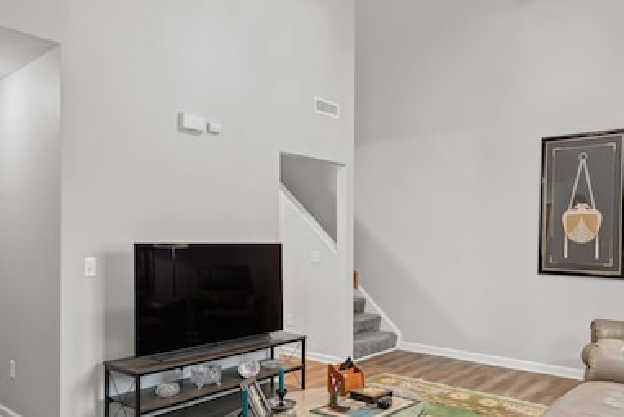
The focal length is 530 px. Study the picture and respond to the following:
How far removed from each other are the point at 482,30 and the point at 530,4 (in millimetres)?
512

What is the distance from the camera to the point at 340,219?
17.2 ft

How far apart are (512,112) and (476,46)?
833mm

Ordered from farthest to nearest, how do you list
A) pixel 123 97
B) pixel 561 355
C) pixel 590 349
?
pixel 561 355 → pixel 123 97 → pixel 590 349

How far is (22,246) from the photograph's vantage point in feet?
11.9

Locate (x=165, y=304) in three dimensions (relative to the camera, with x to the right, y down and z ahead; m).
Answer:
(-0.91, 0.62, 3.40)

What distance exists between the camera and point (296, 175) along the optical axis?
268 inches

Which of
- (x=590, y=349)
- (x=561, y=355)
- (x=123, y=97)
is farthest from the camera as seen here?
(x=561, y=355)

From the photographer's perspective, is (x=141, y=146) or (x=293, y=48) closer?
(x=141, y=146)

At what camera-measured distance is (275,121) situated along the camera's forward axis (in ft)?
14.9

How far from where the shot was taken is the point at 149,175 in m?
3.66

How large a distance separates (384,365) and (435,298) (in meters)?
0.96

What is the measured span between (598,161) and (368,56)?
3100 mm

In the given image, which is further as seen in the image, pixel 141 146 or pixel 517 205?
pixel 517 205

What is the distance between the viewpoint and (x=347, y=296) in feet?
17.0

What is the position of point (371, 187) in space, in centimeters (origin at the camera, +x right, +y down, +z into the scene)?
(73, -25, 640)

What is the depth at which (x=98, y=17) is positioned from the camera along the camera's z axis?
11.4 ft

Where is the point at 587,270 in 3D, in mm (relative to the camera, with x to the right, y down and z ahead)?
(2485, 559, 4590)

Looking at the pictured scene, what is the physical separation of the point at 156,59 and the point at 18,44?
2.57 feet

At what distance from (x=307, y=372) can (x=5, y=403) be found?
238 centimetres

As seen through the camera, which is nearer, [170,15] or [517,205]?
[170,15]

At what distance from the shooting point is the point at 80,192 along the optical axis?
131 inches

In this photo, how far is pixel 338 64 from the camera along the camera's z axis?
206 inches
